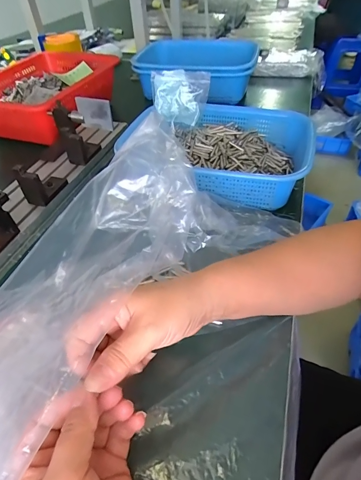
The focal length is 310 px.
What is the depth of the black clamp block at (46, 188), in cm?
44.5
